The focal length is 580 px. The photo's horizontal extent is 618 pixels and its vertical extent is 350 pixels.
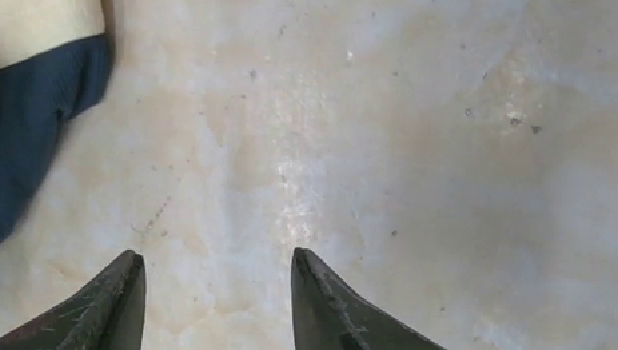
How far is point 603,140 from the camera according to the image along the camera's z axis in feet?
0.51

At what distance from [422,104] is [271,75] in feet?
0.17

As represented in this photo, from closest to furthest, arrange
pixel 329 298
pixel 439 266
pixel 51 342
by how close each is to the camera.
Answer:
pixel 51 342 → pixel 329 298 → pixel 439 266

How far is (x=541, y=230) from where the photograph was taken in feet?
0.54

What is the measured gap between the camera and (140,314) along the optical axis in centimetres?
13.5

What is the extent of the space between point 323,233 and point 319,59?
5.7 centimetres

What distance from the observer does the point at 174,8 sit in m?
0.21

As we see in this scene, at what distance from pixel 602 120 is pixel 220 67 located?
0.12 meters

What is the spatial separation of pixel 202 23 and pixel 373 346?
0.508 ft

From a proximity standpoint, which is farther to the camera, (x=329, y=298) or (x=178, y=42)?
(x=178, y=42)

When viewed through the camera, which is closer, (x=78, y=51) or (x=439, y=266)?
(x=439, y=266)

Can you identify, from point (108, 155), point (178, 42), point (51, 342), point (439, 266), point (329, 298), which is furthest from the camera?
point (108, 155)

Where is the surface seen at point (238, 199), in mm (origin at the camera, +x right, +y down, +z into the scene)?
(-27, 9, 213)

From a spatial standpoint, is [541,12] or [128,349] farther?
[541,12]

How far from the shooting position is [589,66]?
0.15 m

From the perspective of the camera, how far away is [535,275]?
0.545 feet

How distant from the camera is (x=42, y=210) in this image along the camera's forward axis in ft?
0.90

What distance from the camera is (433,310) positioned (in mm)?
182

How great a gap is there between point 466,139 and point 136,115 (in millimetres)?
131

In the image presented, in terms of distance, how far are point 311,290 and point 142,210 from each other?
0.14m

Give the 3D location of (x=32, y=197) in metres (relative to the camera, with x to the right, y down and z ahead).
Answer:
(-0.139, 0.011, 0.275)

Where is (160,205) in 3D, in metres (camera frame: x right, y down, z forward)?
(-0.061, 0.012, 0.232)

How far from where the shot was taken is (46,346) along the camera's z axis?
79mm
